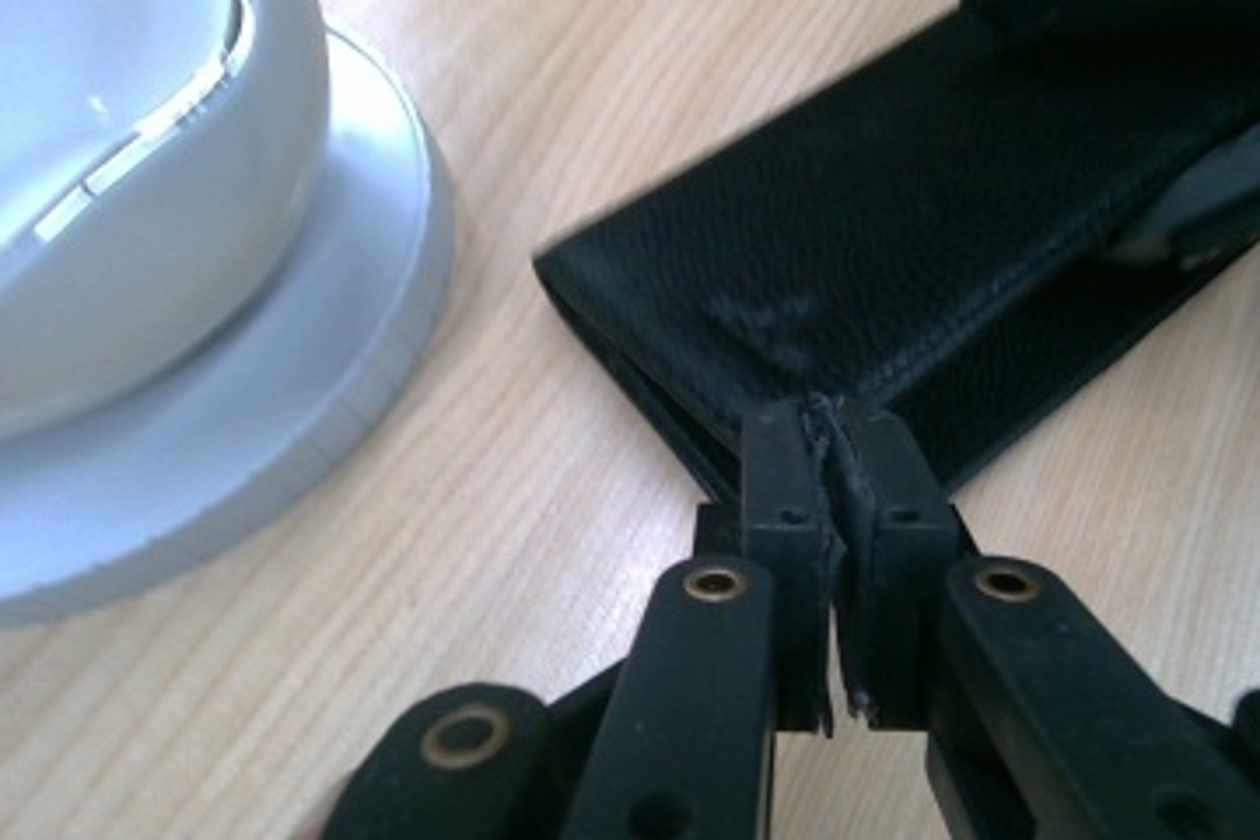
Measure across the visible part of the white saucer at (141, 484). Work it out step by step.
Real size ≈ 12.7 cm
Opposite edges: (39, 618), (425, 138)
Size in pixels = √((425 − 39)² + (618 − 138)²) = 616 px
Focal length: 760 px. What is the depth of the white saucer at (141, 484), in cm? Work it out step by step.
Depth = focal length × real size ÷ size in pixels = 760 × 12.7 ÷ 616 = 15.7 cm
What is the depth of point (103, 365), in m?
0.12
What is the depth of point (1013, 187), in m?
0.15
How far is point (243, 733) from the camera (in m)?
0.14
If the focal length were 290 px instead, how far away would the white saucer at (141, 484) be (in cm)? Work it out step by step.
Depth = focal length × real size ÷ size in pixels = 290 × 12.7 ÷ 616 = 6.0 cm
